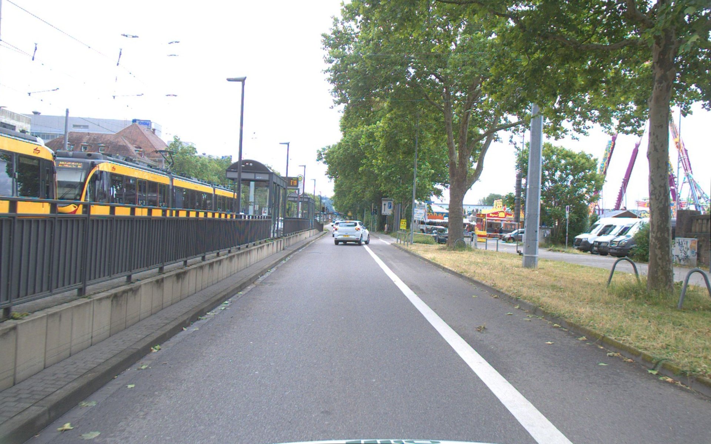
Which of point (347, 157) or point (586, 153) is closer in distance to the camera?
point (586, 153)

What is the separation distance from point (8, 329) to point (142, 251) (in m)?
3.54

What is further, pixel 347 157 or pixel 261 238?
pixel 347 157

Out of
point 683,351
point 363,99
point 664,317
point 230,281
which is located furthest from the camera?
point 363,99

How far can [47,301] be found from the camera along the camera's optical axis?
227 inches

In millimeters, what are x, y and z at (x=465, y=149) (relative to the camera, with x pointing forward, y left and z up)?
(33663, -5853, 3718)

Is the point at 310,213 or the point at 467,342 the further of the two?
the point at 310,213

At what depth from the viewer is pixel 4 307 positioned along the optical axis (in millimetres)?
4733

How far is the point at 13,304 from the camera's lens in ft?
15.9

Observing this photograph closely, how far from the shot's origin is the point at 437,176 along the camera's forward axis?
5942 centimetres

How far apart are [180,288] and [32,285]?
4.43m

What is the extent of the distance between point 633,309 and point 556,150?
46229 mm

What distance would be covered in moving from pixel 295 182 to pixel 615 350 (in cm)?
3236

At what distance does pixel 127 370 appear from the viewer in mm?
5843

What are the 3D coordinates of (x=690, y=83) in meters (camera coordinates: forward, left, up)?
(17.00, -9.35, 3.66)

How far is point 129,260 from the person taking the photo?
24.9 ft

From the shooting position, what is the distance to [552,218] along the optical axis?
2143 inches

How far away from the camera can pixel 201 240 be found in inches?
455

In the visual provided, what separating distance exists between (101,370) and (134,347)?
1057 millimetres

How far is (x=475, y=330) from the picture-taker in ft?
28.2

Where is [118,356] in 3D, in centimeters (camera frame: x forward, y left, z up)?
(598, 243, -131)

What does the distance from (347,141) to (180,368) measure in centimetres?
6665

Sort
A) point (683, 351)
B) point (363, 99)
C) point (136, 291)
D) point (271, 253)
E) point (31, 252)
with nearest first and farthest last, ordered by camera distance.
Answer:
point (31, 252) < point (683, 351) < point (136, 291) < point (271, 253) < point (363, 99)
